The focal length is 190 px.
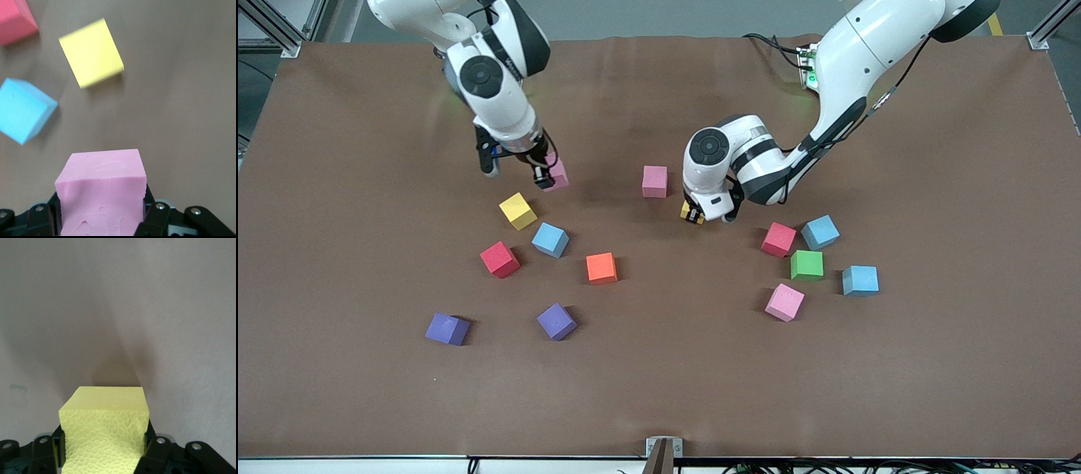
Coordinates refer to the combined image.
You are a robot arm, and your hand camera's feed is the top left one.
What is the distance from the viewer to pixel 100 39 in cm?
22.7

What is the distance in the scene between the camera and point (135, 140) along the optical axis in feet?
1.023

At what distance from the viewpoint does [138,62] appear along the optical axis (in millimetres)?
293

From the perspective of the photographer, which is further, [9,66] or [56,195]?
[9,66]

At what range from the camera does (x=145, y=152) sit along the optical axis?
0.316 metres

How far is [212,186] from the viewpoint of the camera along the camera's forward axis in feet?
1.085

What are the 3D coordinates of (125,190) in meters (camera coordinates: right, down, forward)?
(0.005, 0.047, 0.122)

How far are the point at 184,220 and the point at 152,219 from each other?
22mm

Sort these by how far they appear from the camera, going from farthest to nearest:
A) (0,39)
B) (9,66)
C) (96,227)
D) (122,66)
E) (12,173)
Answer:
(12,173), (9,66), (0,39), (122,66), (96,227)

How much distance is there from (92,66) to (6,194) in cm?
26.1

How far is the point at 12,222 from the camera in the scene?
0.104 meters

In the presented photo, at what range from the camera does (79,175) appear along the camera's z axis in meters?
0.128

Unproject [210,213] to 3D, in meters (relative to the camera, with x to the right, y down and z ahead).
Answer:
(0.051, 0.053, 0.105)

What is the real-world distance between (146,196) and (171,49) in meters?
0.237

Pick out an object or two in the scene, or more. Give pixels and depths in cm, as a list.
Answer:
- pink cube [101,189]: 12.2 cm

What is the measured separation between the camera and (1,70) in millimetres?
285

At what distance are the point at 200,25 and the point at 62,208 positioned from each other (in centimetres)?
30.6

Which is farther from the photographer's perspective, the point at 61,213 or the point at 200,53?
the point at 200,53
